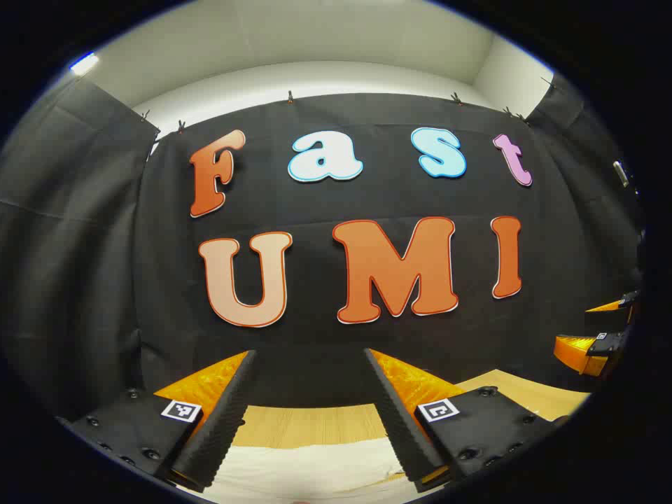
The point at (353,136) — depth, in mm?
713 mm

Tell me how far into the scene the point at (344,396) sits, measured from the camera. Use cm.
63.4 cm

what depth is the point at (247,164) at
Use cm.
69.1 cm

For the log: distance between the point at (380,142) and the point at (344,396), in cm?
102.7 cm

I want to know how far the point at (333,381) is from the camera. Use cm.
63.6 cm

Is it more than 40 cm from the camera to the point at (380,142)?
Yes

